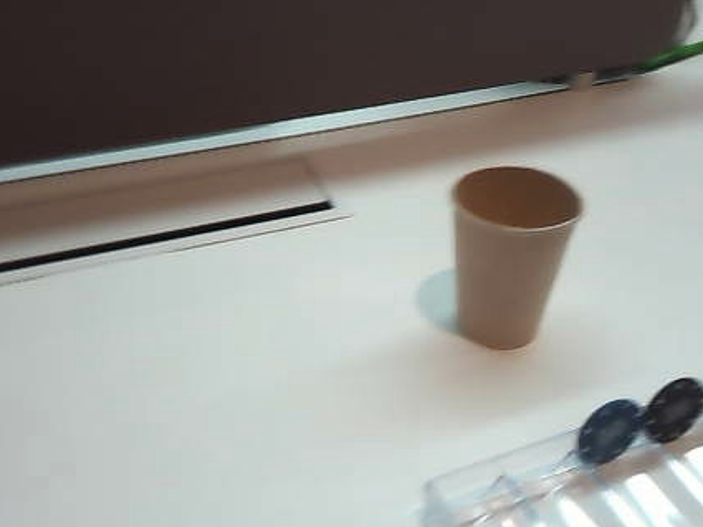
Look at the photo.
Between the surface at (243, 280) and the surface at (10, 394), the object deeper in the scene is the surface at (243, 280).
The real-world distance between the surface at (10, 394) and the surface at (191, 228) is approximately 19.1 cm.
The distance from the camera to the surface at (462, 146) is 68.3 cm.
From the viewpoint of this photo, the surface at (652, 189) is 61.3 cm away.
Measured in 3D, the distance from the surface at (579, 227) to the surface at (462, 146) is 15.8 cm.
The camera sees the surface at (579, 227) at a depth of 56.7 cm.
